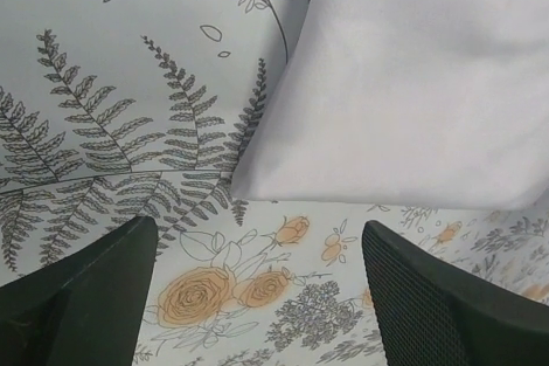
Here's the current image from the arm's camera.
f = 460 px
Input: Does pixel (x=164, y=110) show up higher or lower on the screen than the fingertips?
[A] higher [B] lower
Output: A
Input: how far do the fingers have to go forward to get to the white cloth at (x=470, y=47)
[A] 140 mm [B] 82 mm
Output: B
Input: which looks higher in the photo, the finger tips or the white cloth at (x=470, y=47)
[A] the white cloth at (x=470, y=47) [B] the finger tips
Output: A
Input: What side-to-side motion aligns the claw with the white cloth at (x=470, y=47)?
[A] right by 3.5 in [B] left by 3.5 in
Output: A
